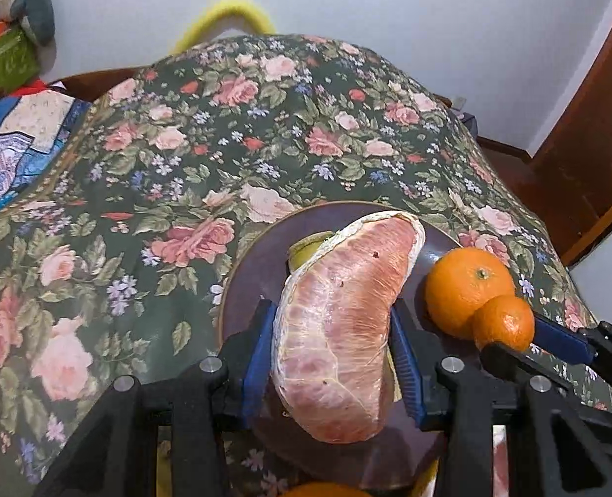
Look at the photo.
Question: Which of these is closer to the viewer: the spot at pixel (338, 277) or the spot at pixel (244, 287)?
(A) the spot at pixel (338, 277)
(B) the spot at pixel (244, 287)
Answer: (A)

Question: distance camera the peeled pink pomelo segment at pixel (340, 332)
(A) 0.181 metres
(B) 0.101 metres
Answer: (B)

Question: Let me know whether the spot at pixel (561, 81) is farther from the camera than 0.95 metres.
(A) Yes
(B) No
Answer: (A)

Question: I'd like the distance from the camera to the spot at pixel (227, 321).
(A) 0.160 metres
(B) 0.582 metres
(C) 0.305 metres
Answer: (A)

Question: What's the depth to the spot at pixel (277, 339)?
(A) 0.185 metres
(B) 0.103 metres
Answer: (B)

Question: Estimate how far from the lens the spot at pixel (536, 53) is.
(A) 1.831 metres
(B) 1.106 metres
Answer: (B)

Question: What depth does the camera see the spot at pixel (154, 308) at?
(A) 0.078 metres
(B) 0.338 metres
(C) 0.162 metres
Answer: (C)

Question: Please determine how far apart the peeled pink pomelo segment at pixel (340, 332) and the spot at pixel (338, 277) are.
(A) 0.091 metres
(B) 0.020 metres
(C) 0.192 metres
(D) 0.043 metres
Answer: (B)

